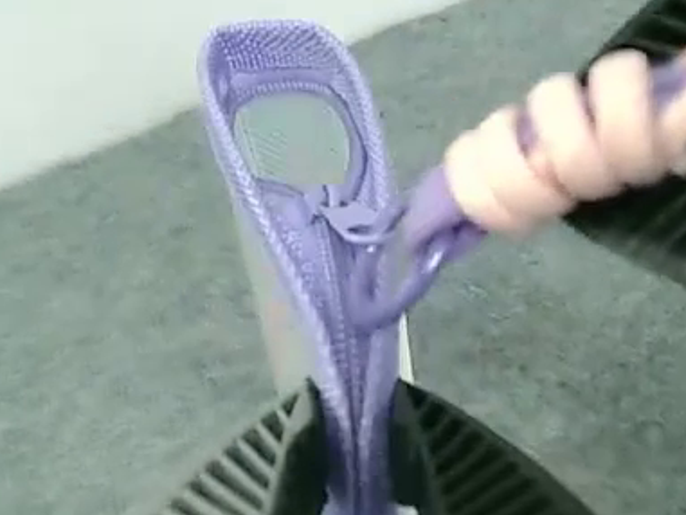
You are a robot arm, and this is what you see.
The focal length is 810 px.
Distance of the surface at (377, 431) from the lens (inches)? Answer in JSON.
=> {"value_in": 4.9}
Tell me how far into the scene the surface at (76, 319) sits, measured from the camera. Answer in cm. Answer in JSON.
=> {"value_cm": 41.3}
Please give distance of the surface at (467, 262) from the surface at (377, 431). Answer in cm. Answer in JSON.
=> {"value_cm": 31.7}
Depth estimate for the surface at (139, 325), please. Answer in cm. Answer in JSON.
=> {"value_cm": 40.9}
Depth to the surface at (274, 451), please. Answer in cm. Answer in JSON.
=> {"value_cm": 11.0}
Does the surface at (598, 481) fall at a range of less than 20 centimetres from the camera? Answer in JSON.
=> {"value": false}
